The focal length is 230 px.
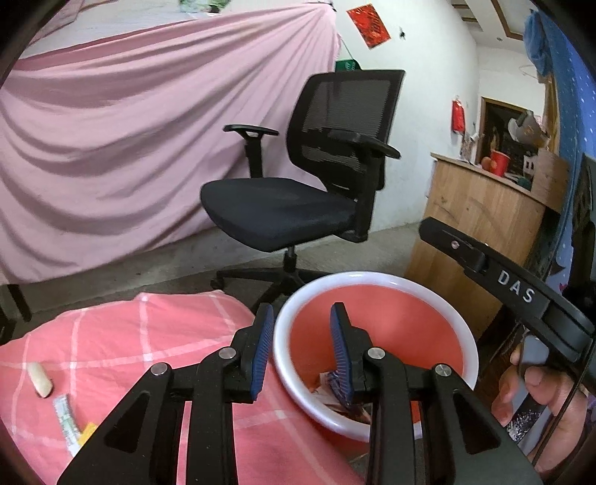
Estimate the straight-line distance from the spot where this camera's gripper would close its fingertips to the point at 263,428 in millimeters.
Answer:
107

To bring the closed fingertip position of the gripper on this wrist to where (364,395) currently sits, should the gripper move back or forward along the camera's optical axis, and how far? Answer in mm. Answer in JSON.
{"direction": "back", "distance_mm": 65}

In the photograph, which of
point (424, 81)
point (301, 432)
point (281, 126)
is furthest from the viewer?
point (424, 81)

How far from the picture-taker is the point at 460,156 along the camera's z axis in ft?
7.440

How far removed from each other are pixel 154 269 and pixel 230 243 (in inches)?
16.43

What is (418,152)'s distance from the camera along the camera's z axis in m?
1.711

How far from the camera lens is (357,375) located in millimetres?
71

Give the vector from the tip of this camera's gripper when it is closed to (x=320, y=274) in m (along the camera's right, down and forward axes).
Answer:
(0.087, 0.056, 0.787)

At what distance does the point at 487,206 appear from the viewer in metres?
0.492

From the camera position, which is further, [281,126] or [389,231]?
[389,231]

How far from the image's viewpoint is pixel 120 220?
0.689 meters

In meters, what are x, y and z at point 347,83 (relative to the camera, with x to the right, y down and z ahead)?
(0.177, -0.617, 0.657)

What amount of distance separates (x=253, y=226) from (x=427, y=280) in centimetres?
62.3

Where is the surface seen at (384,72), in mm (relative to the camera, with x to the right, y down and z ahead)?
(284, -595, 545)

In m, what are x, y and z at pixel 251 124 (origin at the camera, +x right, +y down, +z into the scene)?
(-0.201, -0.542, 0.847)

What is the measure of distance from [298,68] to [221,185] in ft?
2.270

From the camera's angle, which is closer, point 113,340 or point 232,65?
point 113,340

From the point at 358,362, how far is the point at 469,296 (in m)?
0.746

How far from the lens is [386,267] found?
1355 millimetres

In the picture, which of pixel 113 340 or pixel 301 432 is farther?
pixel 113 340

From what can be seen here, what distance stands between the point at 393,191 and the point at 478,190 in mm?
1285

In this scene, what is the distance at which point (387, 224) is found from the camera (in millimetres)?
1887

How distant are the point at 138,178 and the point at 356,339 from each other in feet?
3.040

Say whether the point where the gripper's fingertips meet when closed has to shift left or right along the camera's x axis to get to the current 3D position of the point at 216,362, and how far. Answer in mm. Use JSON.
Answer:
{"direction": "left", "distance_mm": 30}

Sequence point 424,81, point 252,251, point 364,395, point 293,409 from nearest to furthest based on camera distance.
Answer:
point 364,395 → point 293,409 → point 252,251 → point 424,81

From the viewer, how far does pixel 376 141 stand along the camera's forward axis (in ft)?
1.323

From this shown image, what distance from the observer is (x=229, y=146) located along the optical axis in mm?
836
